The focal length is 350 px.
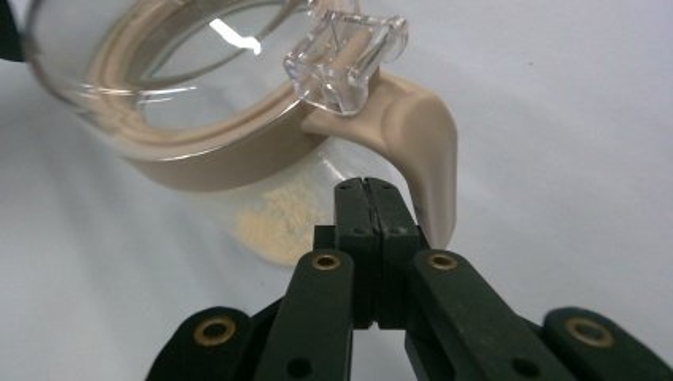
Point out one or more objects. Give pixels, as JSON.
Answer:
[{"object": "beige latch", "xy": [421, 135]}]

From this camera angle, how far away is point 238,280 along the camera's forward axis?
0.509 feet

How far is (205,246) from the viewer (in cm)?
17.0

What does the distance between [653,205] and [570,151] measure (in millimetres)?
34

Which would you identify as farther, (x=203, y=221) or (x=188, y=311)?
(x=203, y=221)

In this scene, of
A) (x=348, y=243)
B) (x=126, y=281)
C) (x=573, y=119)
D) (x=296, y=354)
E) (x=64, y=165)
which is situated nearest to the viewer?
(x=296, y=354)

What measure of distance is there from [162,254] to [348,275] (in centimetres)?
14.1

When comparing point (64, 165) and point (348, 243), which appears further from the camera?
point (64, 165)

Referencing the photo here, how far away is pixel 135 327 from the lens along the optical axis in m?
0.158

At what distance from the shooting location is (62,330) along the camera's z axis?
6.64 inches

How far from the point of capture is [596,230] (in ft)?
0.416

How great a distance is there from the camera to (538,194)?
13.9 cm

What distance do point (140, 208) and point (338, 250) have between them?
0.523 feet

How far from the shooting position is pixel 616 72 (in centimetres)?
15.6

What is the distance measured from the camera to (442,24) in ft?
0.658

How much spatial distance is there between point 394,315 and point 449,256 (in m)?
0.019

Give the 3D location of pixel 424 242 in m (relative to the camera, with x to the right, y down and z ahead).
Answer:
(0.022, 0.012, 0.084)

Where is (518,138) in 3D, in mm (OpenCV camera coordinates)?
(82, -23, 153)
